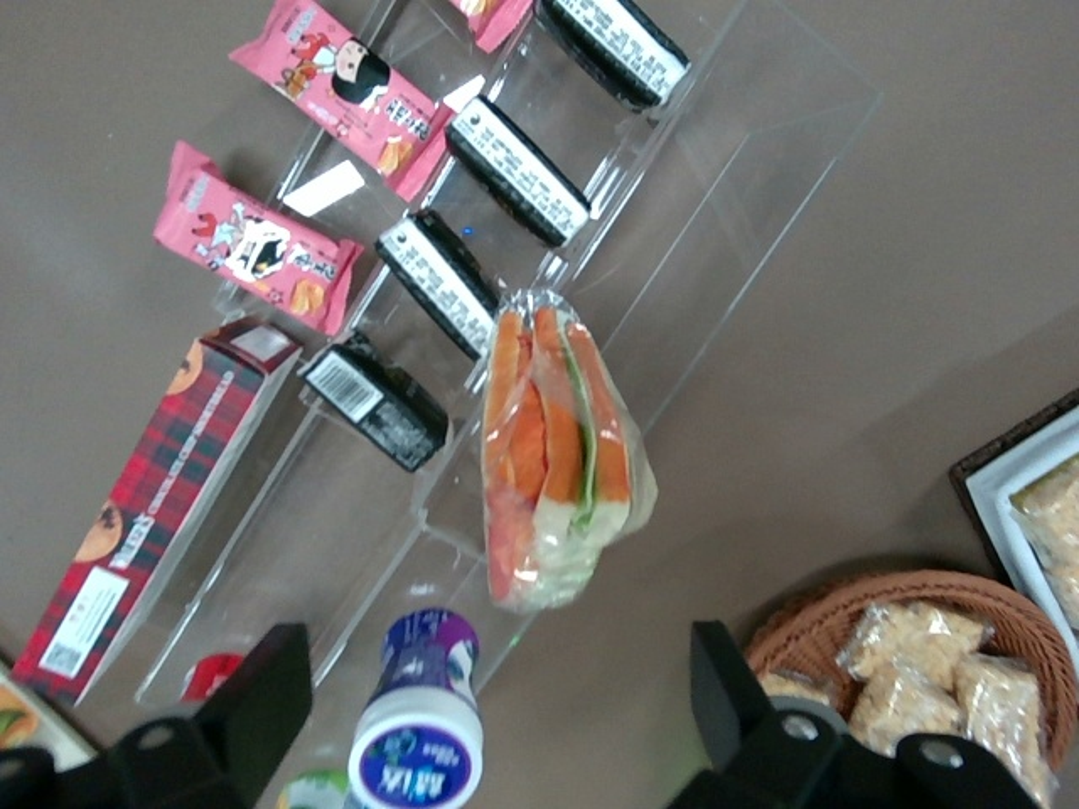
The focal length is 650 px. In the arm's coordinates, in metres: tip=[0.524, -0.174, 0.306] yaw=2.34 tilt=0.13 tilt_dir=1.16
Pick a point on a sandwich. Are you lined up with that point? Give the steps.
Sandwich: at (558, 445)
Spot straight below the gripper: (508, 507)
Error right in the image ≈ 0.017 m
Error up in the image ≈ 0.019 m
Image right, in the arm's axes = (cos(yaw), sin(yaw)) = (cos(2.34), sin(2.34)) = (-0.696, 0.718)
Image up, in the arm's axes = (-sin(yaw), cos(yaw)) = (-0.718, -0.696)
Move = error right × image right + error up × image up = 0.017 × (-0.696, 0.718) + 0.019 × (-0.718, -0.696) = (-0.025, -0.001) m
Target = tip + move = (0.524, -0.174) + (-0.025, -0.001) = (0.499, -0.175) m
Distance to move = √((-0.025)² + (-0.001)²) = 0.025 m
Lined up (within 0.02 m)? 0.025 ≥ 0.02, so no
